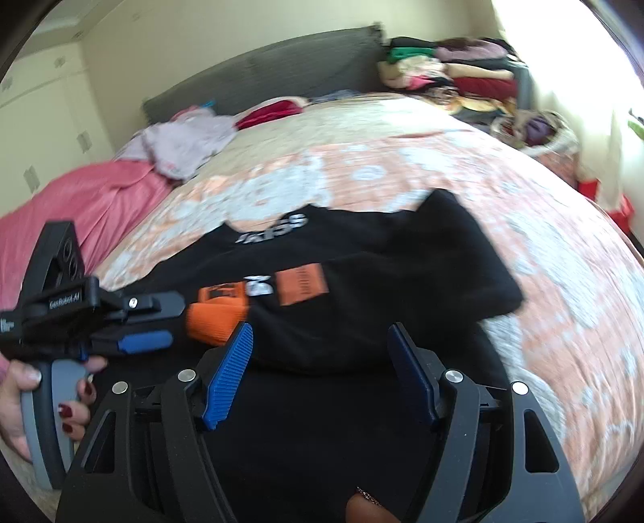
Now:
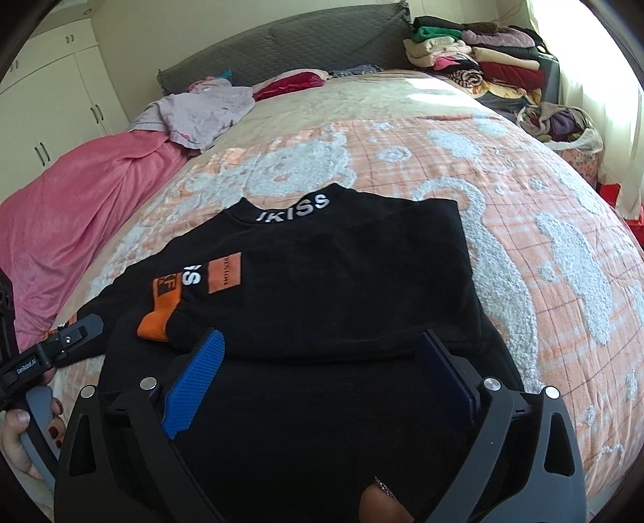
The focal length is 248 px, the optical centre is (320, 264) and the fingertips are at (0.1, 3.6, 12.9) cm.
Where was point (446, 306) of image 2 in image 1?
[427, 305]
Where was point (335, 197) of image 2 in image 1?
[311, 216]
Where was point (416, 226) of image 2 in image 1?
[390, 235]
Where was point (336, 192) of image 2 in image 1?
[312, 211]
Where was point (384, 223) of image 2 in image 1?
[360, 235]
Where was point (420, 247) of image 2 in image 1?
[395, 254]
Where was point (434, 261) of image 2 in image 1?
[409, 265]
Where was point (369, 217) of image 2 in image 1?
[345, 230]
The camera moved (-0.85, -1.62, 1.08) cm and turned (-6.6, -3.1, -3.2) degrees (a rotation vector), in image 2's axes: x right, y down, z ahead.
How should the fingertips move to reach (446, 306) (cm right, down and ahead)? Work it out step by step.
Match in image 1: (427, 305)
Lens distortion: large, but it has little effect on this depth
Corrected for the turn = (427, 305) rotated by (6.6, 3.1, 3.2) degrees = (440, 283)
Disparity in y = 283 - 306 = -23 px
Pixels from centre = 283 - 264 = 19 px
Depth = (focal length · move down - pixels from centre · move ahead) / disparity = (248 · (-1.62) - 19 · 1.08) / (-23) = (-401.76 - 20.52) / (-23) = -422.28 / (-23) = 18.4 cm
Right of the camera ≈ 10.5 cm
Down from the camera ≈ 3.5 cm
From the fingertips = (right, down, depth) - fingertips = (10.5, 3.5, 18.4) - (0.1, 3.6, 12.9) = (10.4, -0.1, 5.5) cm
Between the fingers? no
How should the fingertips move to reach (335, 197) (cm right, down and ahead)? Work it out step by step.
Match in image 1: (311, 216)
Lens distortion: too large to triangulate
Depth by eye ≈ 29.6 cm
Right of the camera ≈ 1.8 cm
Down from the camera ≈ -8.2 cm
From the fingertips = (right, down, depth) - fingertips = (1.8, -8.2, 29.6) - (0.1, 3.6, 12.9) = (1.7, -11.8, 16.7) cm
Between the fingers? no
